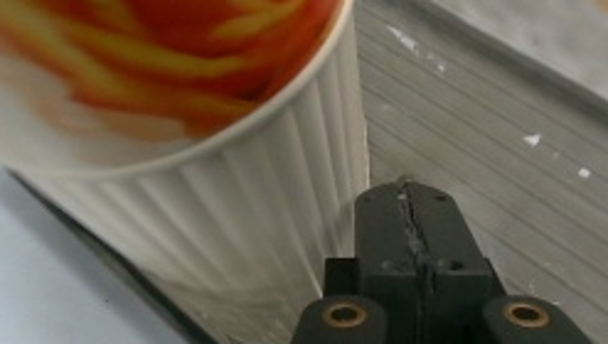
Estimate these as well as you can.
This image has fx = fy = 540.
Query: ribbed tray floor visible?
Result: yes
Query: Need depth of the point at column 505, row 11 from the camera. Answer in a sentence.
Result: The camera is separated from the point at column 505, row 11 by 0.194 metres.
